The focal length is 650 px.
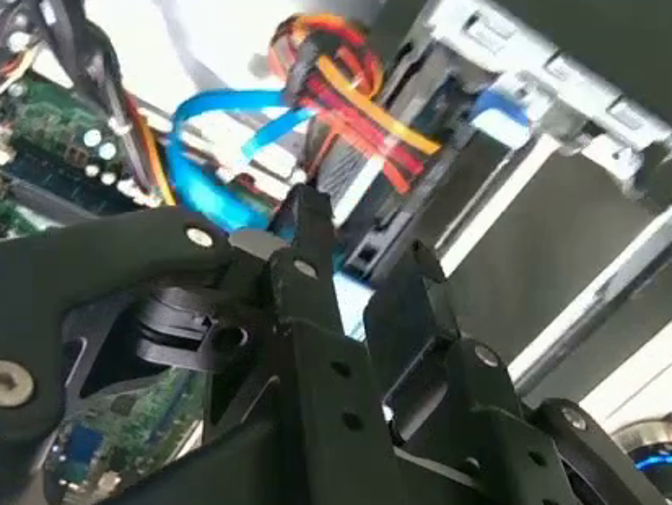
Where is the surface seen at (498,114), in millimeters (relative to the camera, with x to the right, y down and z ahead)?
(45, -38, 182)

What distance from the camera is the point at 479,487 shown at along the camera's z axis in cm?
9.0

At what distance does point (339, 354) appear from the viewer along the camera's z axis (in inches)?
3.59

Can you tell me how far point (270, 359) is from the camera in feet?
0.315

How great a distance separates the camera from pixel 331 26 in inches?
8.40

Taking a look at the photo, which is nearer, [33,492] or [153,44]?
[33,492]

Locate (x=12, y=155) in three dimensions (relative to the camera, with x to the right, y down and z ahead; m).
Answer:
(-0.165, -0.049, 0.324)

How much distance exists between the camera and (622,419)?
0.468 metres

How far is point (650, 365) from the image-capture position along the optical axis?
0.442 metres

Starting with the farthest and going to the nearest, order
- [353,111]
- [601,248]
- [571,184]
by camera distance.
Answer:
[571,184], [601,248], [353,111]

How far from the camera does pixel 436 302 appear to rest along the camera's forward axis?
134 millimetres

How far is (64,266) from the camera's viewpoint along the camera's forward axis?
0.086 m

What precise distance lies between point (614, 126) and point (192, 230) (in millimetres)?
124

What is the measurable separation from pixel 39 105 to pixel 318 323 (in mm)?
286

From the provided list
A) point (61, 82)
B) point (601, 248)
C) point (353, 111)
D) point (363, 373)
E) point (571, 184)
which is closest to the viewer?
point (363, 373)

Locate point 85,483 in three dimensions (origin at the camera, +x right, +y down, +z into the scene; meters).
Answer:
(-0.176, 0.162, 0.438)

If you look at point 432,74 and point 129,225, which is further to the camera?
point 432,74

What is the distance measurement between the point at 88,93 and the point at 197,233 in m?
0.181

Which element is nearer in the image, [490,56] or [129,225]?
[129,225]

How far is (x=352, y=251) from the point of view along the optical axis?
21.6 centimetres

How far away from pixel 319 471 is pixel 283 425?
0.012 meters

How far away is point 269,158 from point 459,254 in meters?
0.169
